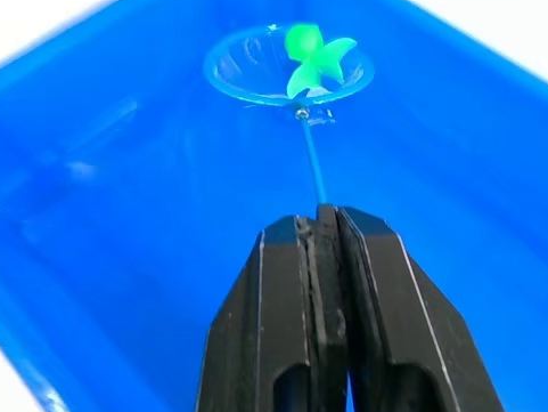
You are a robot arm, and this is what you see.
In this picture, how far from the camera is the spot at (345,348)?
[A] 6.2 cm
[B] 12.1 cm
[A]
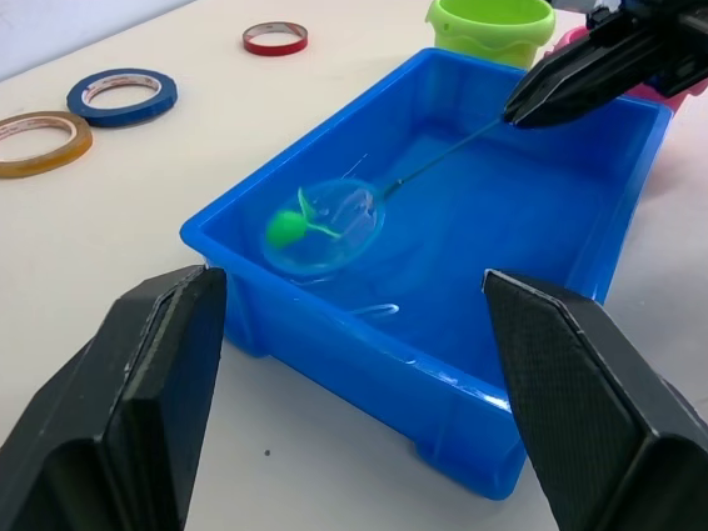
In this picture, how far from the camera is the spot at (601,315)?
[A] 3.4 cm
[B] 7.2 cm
[B]
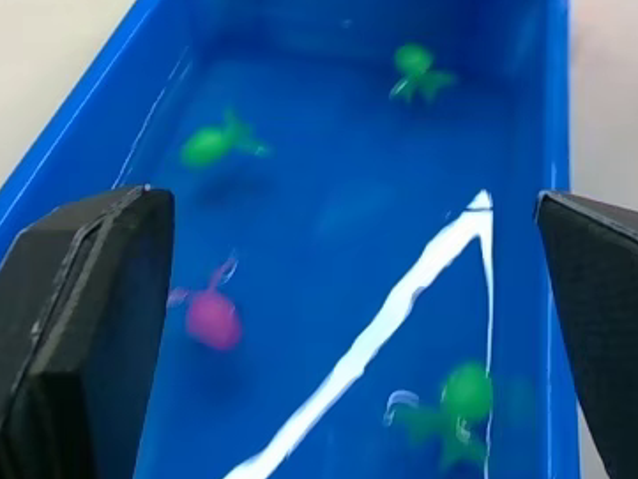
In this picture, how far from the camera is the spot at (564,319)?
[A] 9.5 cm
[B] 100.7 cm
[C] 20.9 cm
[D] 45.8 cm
[A]
